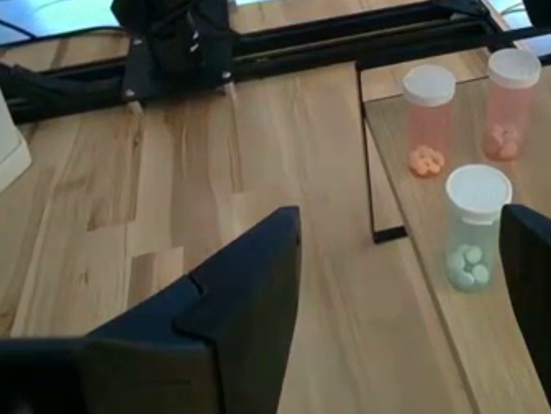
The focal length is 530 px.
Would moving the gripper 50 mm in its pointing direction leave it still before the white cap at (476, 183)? yes
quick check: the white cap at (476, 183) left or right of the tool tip Going by the photo, right.
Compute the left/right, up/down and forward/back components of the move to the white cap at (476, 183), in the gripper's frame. You'd move 38 mm to the right, 39 mm down and 100 mm forward.
